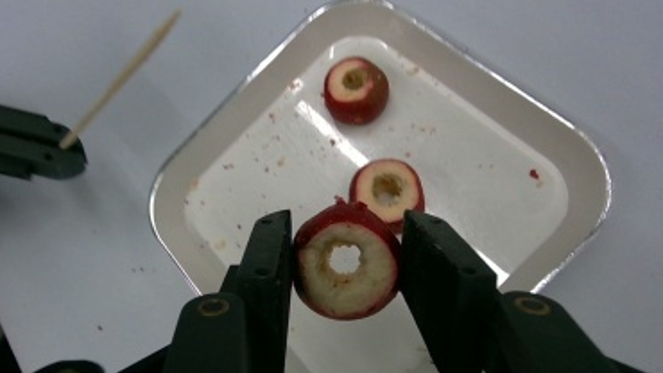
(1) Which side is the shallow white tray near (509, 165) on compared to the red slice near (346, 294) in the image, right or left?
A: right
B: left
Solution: A
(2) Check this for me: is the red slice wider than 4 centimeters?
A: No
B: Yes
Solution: A
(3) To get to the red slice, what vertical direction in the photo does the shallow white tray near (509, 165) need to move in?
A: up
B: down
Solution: B
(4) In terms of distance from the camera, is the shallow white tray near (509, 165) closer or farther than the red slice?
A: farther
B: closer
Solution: A
